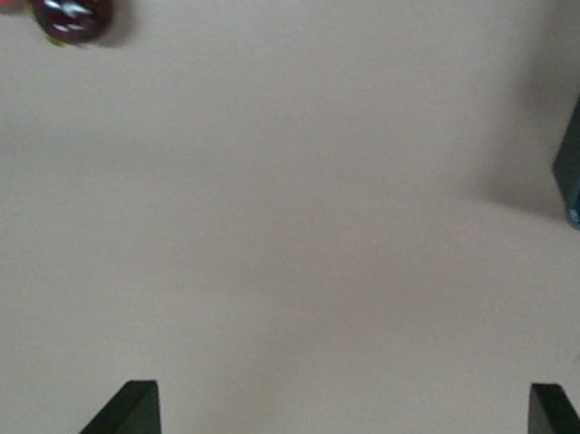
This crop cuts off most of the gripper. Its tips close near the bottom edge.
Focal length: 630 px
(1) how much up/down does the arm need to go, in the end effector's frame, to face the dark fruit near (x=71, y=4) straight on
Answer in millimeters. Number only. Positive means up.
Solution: 167
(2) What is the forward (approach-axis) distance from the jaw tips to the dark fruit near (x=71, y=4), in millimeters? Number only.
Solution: 317
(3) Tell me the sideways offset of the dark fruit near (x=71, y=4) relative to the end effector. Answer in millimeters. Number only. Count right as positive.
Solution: -223
